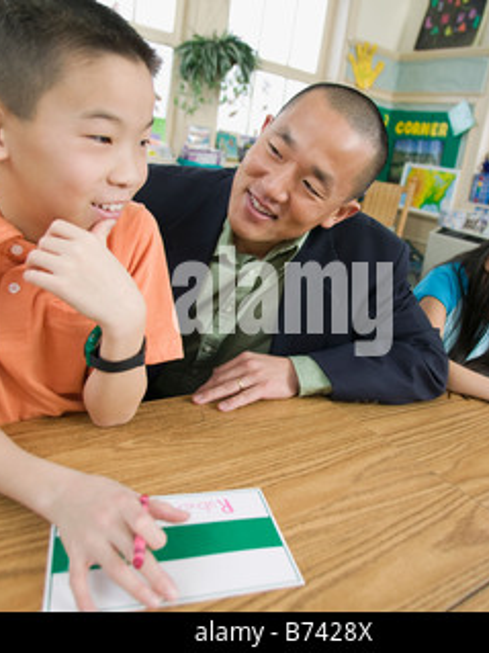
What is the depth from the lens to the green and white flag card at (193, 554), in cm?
50.3
